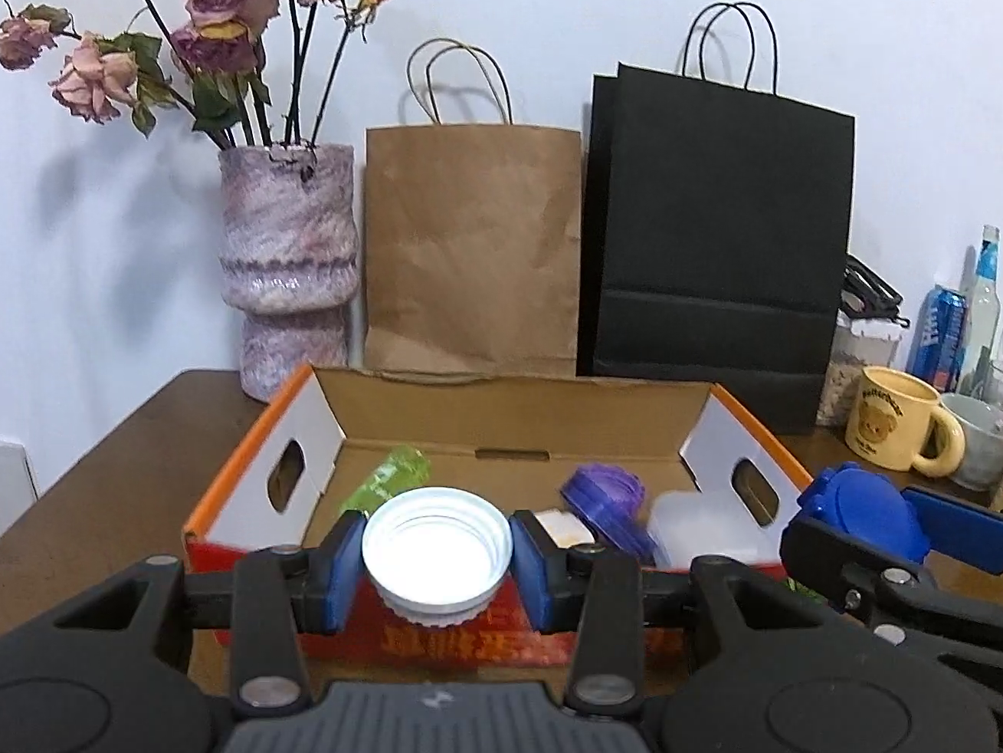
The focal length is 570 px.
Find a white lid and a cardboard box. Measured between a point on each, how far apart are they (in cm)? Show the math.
White lid: at (437, 553), depth ≈ 13.3 cm
Cardboard box: at (512, 421), depth ≈ 44.5 cm
Difference in the image plane ≈ 5.8 cm
Depth difference = 44.5 - 13.3 = 31.2 cm
Distance = sqrt(difference in the image plane^2 + depth difference^2) = sqrt(5.8^2 + 31.2^2) = 31.7 cm
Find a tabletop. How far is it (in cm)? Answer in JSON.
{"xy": [83, 524], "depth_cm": 33.2}
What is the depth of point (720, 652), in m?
0.07
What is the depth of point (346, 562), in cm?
11.8
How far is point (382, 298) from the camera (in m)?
0.55
